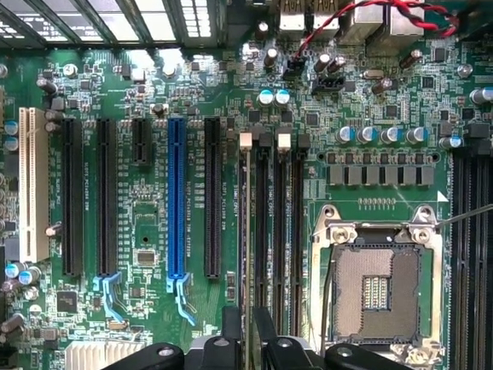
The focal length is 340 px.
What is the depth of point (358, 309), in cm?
19.5
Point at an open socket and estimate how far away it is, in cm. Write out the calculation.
Position in the image: (374, 290)
Edge pixels: (309, 286), (441, 286)
Span in pixels = 441 - 309 = 132 px
Real span: about 7.8 cm
Depth = focal length * real span / span in pixels = 340 * 7.8 / 132 = 20.1 cm
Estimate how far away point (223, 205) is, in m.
0.196
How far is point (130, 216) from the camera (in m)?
0.198
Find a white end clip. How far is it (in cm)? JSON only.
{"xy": [246, 141], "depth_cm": 17.7}
